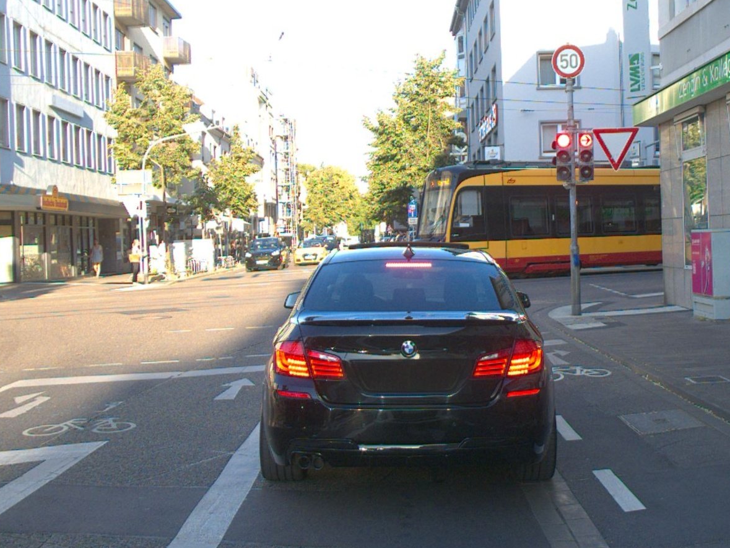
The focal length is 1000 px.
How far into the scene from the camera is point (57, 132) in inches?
1742

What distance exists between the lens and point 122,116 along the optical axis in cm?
4563

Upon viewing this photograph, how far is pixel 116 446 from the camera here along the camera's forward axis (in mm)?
7897

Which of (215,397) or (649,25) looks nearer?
(215,397)

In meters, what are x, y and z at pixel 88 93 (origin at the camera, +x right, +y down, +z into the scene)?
(-13.37, -8.32, 49.30)

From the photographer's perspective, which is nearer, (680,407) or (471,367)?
(471,367)

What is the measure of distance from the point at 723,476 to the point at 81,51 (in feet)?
151

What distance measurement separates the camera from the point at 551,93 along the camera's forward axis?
46172 millimetres

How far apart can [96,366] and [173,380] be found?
1734 millimetres

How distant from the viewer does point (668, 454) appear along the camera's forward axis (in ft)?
22.4

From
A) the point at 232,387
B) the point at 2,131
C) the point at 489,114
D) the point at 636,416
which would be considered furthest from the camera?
the point at 489,114

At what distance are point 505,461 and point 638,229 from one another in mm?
28043

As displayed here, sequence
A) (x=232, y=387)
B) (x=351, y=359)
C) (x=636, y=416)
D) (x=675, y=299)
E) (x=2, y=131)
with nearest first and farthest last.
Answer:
(x=351, y=359), (x=636, y=416), (x=232, y=387), (x=675, y=299), (x=2, y=131)

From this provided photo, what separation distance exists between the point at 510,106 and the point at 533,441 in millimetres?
42028

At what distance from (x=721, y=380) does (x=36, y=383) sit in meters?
7.22

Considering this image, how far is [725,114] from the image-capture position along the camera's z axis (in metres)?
15.1

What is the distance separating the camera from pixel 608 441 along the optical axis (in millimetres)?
7403

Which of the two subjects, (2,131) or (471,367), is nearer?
(471,367)

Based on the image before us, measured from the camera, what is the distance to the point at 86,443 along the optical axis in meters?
7.98

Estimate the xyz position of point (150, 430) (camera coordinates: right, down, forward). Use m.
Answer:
(-1.76, 1.22, 8.41)

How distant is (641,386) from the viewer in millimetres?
9583

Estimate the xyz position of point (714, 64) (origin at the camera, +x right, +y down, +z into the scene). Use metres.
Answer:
(5.09, -2.90, 14.20)

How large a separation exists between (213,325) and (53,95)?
28.5 m
